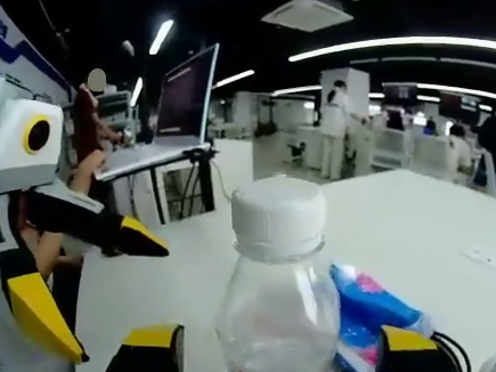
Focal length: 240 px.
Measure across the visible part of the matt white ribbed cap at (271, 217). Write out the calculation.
Actual span ≈ 3.0 cm
Endpoints: (233, 217), (324, 217)
Span in the image = 324 − 233 = 91 px
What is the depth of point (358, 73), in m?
4.594
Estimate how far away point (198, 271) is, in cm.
33.2
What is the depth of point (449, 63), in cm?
332.9
